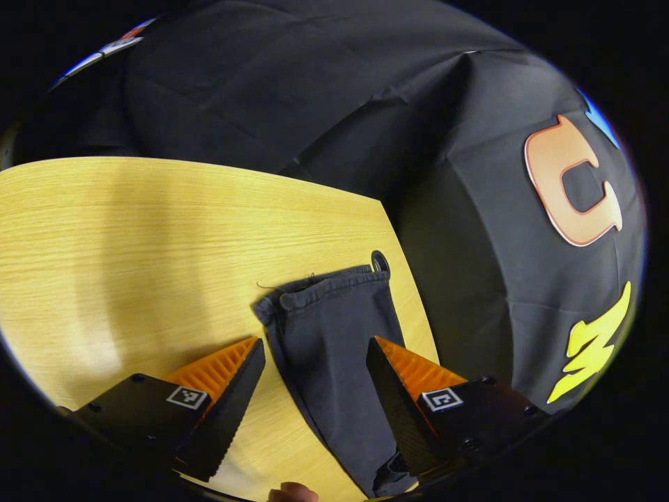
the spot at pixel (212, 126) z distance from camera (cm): 37.5
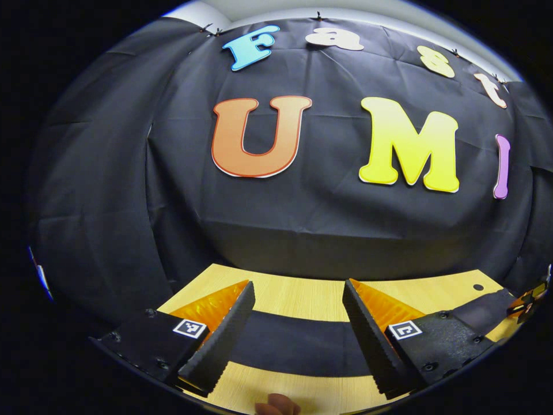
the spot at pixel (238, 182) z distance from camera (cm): 48.4
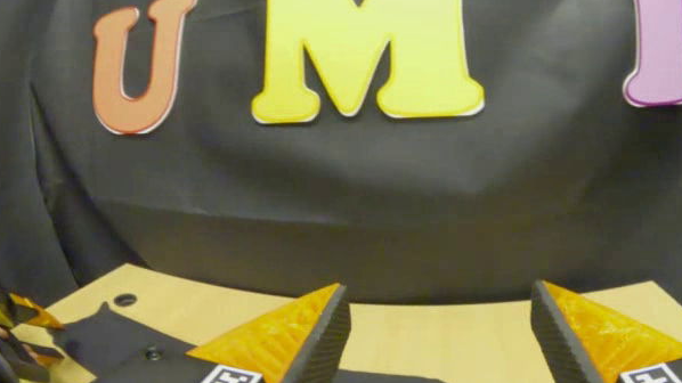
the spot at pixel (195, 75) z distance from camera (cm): 64.2
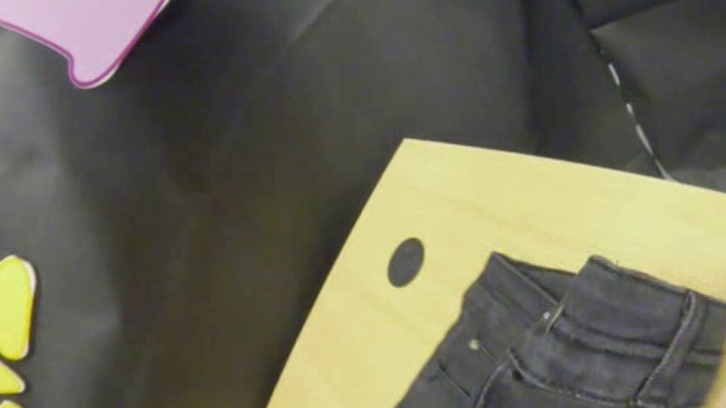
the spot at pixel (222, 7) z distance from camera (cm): 46.6
